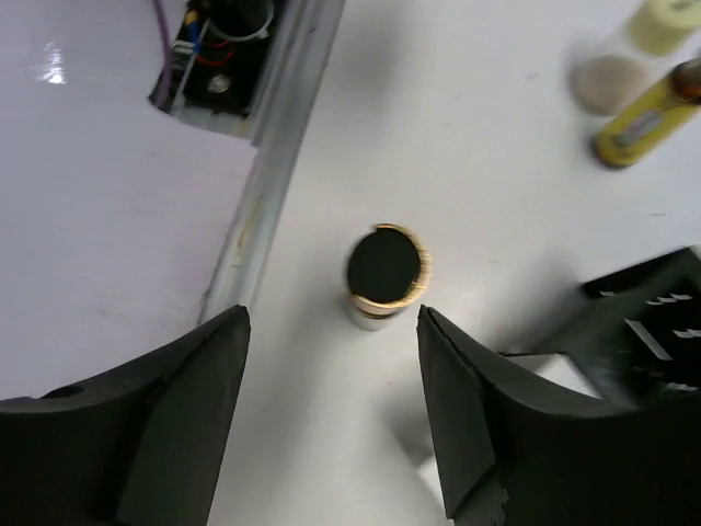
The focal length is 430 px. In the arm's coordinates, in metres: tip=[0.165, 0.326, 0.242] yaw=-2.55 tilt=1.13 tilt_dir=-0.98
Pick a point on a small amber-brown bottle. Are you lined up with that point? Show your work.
Small amber-brown bottle: at (670, 103)
Going straight down, the gripper lands at: (340, 353)
Offset right in the image ≈ 0.249 m
Offset up in the image ≈ 0.181 m
Image right, in the arm's axes = (cos(yaw), sin(yaw)) = (cos(-2.55), sin(-2.55)) = (-0.830, -0.558)
Image up, in the arm's axes = (-sin(yaw), cos(yaw)) = (0.558, -0.830)
Move = offset right * image right + offset up * image up = 0.249 * (-0.830, -0.558) + 0.181 * (0.558, -0.830) = (-0.106, -0.289) m
New position = tip + move = (0.165, 0.326) + (-0.106, -0.289) = (0.059, 0.037) m
Distance to move = sqrt((-0.106)^2 + (-0.289)^2) = 0.308 m
Lined up (within 0.02 m)? 0.308 >= 0.02, so no
